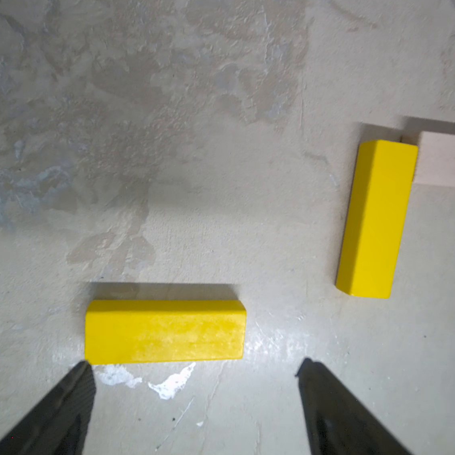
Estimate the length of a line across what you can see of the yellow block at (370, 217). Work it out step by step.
Physical span ≈ 3.4 cm
Opposite edges: (348, 213), (403, 224)
Span in the image = √((403 − 348)² + (224 − 213)²) = 56 px
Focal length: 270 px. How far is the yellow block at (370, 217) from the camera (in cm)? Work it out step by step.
Distance = focal length × physical span ÷ span in the image = 270 × 3.4 ÷ 56 = 16.4 cm
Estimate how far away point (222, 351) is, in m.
0.160
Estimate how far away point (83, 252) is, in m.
0.155
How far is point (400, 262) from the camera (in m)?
0.192
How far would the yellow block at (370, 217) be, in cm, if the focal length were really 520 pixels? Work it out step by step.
Distance = focal length × physical span ÷ span in the image = 520 × 3.4 ÷ 56 = 31.6 cm
